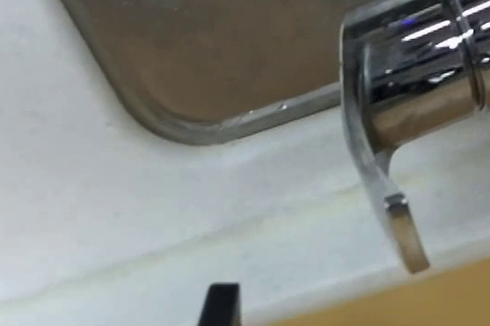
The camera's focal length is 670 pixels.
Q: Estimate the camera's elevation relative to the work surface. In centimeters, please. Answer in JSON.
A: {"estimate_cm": 25.2}
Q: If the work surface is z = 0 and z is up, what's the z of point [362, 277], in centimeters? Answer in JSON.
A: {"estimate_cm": 4.7}
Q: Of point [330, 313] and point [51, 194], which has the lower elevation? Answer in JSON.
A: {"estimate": "point [51, 194]"}
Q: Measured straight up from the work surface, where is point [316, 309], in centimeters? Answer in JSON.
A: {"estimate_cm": 5.3}
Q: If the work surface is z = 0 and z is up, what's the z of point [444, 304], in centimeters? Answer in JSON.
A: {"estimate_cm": 6.9}
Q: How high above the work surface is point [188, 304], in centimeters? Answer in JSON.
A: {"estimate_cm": 3.2}
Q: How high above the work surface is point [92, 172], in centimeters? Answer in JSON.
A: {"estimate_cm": 0.0}
